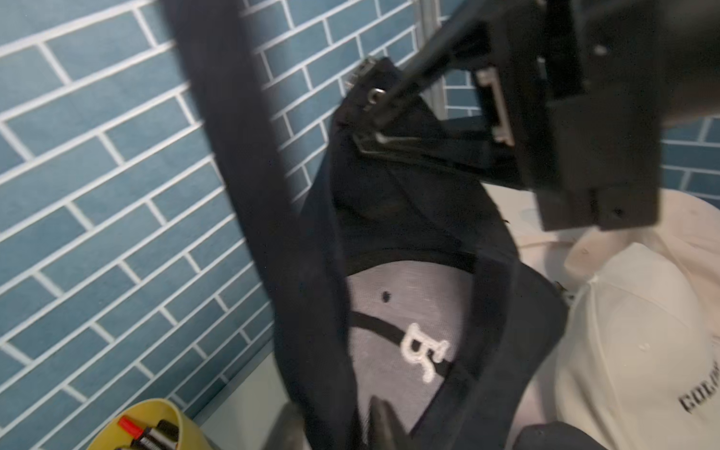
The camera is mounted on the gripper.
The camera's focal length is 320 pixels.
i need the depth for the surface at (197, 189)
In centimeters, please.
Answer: 41.1
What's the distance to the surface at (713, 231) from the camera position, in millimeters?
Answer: 417
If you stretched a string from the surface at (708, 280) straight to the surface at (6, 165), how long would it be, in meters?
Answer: 0.744
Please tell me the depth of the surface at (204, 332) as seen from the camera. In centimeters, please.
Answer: 47.0
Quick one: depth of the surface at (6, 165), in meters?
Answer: 0.278
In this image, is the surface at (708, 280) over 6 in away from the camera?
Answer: yes
